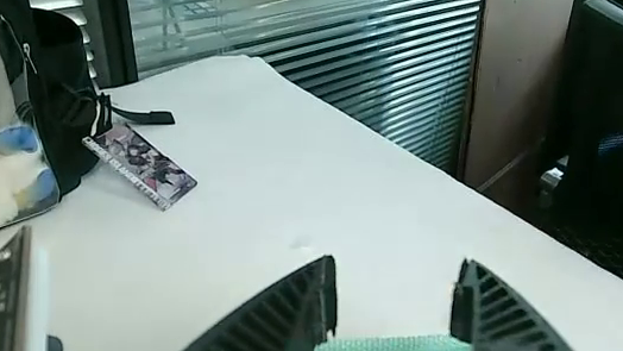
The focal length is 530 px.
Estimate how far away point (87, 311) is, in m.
0.409
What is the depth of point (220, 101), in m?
0.686
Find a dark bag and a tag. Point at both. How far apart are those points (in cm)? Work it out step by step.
Dark bag: pixel (27, 80), depth ≈ 42.5 cm
Tag: pixel (142, 165), depth ≈ 52.7 cm
Offset across the image ≈ 7.9 cm
Depth offset = 52.7 - 42.5 = 10.2 cm
Distance = sqrt(offset across the image^2 + depth offset^2) = sqrt(7.9^2 + 10.2^2) = 12.9 cm
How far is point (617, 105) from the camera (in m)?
0.671
